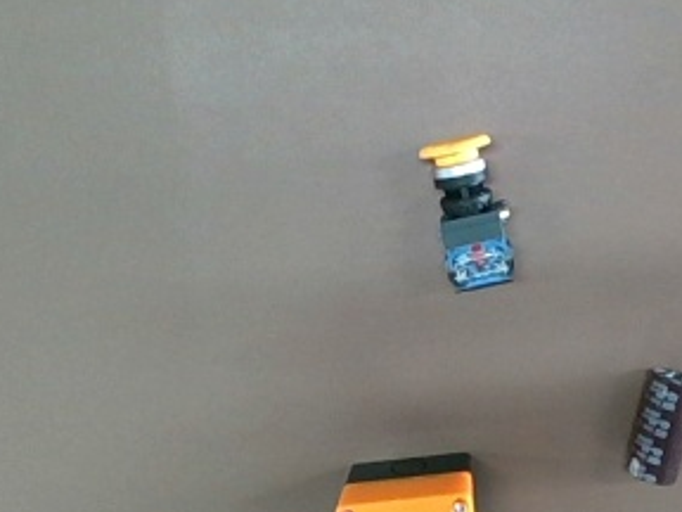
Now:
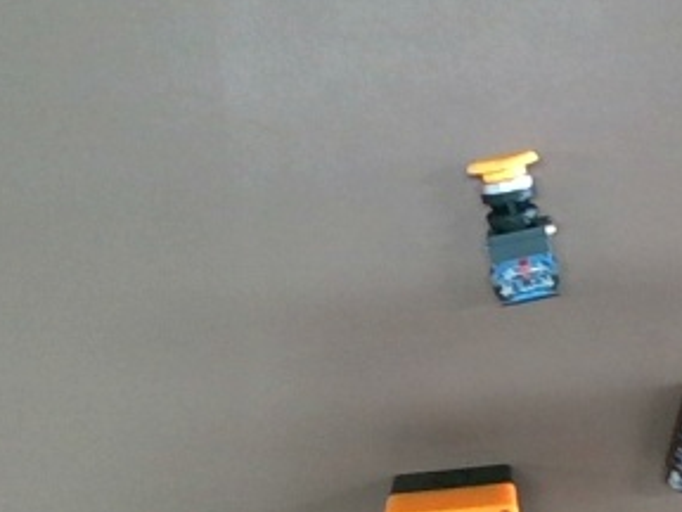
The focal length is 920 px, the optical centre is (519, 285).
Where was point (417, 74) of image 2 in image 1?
[368, 57]
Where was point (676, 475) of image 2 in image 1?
[636, 462]
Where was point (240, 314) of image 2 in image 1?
[192, 302]
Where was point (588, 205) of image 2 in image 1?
[543, 188]
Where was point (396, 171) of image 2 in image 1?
[348, 156]
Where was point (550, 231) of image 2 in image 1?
[504, 215]
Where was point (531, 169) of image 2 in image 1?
[484, 152]
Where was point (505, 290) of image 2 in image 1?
[459, 276]
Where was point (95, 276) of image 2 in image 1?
[45, 264]
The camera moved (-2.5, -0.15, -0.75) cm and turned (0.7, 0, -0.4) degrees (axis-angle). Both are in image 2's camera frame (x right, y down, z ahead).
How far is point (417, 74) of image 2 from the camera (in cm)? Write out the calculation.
Same point in image 1: (368, 57)
Lens distortion: small
With the camera's turn undone = (368, 57) rotated by (-0.7, 0, 0.4) degrees = (370, 68)
Disparity in x = 370 - 417 = -47 px
Pixels from centre = 370 - 519 = -149 px
Depth = (focal length * move right - pixels from centre * move ahead) / disparity = (920 * (-2.5) - (-149) * (-0.75)) / (-47) = (-2300 - 111.75) / (-47) = -2411.75 / (-47) = 51.3 cm
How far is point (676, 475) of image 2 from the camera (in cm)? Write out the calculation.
Same point in image 1: (636, 462)
Lens distortion: small
With the camera's turn undone = (636, 462) rotated by (-0.7, 0, 0.4) degrees = (635, 474)
Disparity in x = 635 - 676 = -41 px
Pixels from centre = 635 - 519 = 116 px
Depth = (focal length * move right - pixels from centre * move ahead) / disparity = (920 * (-2.5) - 116 * (-0.75)) / (-41) = (-2300 - (-87)) / (-41) = -2213 / (-41) = 54.0 cm
